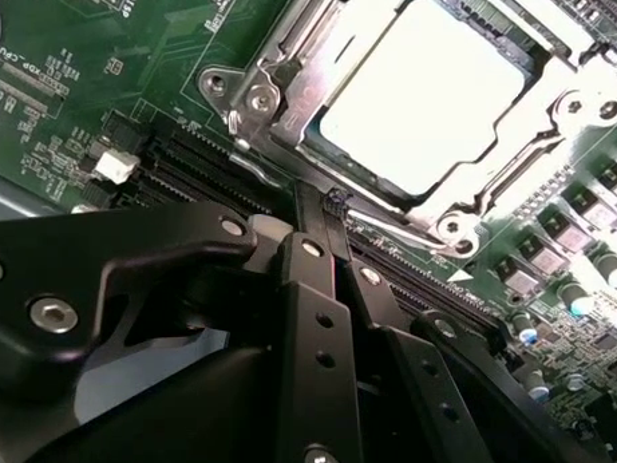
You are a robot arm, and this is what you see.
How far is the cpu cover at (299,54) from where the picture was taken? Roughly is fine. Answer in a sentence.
The estimated depth of the cpu cover at (299,54) from the camera is 136 millimetres.
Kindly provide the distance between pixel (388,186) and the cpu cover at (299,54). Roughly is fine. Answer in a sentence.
distance from pixel (388,186) to the cpu cover at (299,54) is roughly 48 millimetres
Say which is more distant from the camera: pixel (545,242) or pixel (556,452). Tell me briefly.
For pixel (545,242) versus pixel (556,452), the deeper object is pixel (545,242).
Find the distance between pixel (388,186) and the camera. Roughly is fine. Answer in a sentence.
Relative to the camera, pixel (388,186) sits at a depth of 161 millimetres.
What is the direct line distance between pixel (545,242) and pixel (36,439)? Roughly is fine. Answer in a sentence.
The actual distance between pixel (545,242) and pixel (36,439) is close to 158 millimetres.
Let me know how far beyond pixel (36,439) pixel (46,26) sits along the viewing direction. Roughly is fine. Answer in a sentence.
The camera's distance to pixel (46,26) is greater than its distance to pixel (36,439) by 74 millimetres.
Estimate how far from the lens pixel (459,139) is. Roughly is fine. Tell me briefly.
Pixel (459,139) sits 149 millimetres from the camera.
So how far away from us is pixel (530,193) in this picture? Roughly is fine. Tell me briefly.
Pixel (530,193) sits 168 millimetres from the camera.
